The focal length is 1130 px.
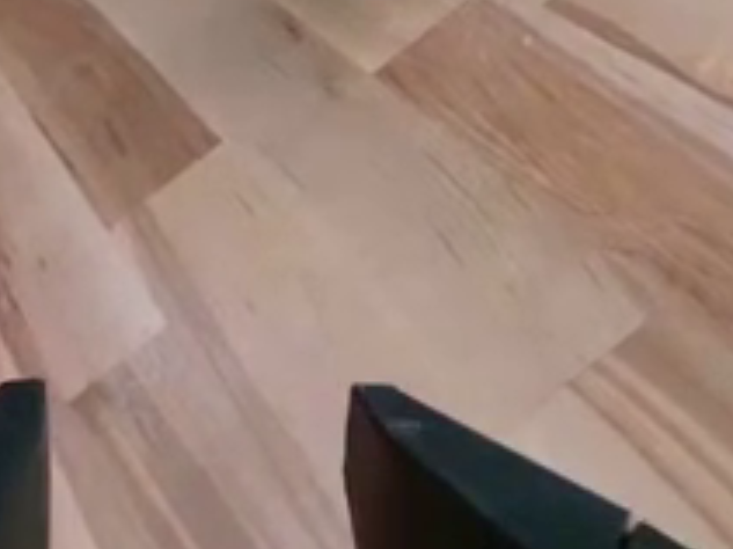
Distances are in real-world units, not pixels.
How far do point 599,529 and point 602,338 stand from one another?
0.178 meters

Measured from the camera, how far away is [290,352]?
28.2 cm

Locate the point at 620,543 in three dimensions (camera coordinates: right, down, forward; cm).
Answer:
(1.5, 1.7, 7.8)

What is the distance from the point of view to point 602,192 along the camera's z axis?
27.7 cm

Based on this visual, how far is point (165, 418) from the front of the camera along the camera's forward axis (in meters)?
0.284

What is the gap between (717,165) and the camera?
0.270 metres

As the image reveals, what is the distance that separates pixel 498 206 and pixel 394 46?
0.076 meters

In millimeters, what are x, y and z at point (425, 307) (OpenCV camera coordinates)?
(12, 8, 276)

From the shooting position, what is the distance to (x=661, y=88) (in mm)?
290

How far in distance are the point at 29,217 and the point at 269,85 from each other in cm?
9.0

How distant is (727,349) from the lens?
0.243 m

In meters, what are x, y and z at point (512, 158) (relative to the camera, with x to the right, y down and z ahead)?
(0.034, -0.029, 0.294)

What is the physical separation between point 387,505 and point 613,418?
6.07 inches

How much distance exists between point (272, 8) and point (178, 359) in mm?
137

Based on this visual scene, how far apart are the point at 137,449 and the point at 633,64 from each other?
15.7cm

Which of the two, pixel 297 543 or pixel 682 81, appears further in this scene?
pixel 682 81

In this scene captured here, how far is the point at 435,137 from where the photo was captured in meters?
0.308

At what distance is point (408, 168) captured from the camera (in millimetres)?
305

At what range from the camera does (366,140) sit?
0.318m
